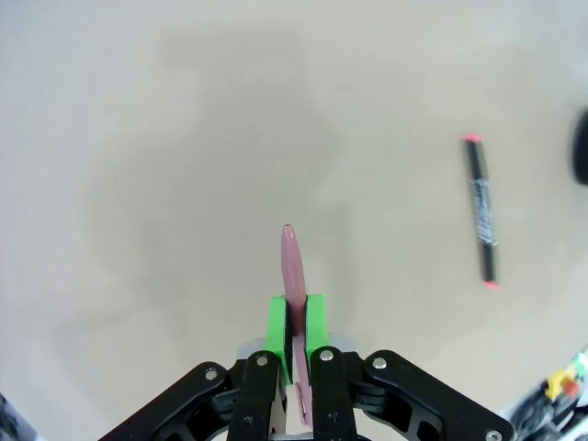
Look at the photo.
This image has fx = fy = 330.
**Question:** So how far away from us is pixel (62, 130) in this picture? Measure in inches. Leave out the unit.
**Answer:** 6.5

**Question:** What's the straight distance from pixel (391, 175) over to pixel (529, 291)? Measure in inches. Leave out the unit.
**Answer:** 8.3

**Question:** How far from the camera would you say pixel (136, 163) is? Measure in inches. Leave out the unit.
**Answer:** 7.1

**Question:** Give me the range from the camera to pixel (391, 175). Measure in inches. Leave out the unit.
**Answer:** 8.2

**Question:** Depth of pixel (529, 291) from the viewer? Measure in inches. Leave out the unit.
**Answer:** 10.7

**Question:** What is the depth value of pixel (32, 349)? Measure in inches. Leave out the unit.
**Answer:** 8.3

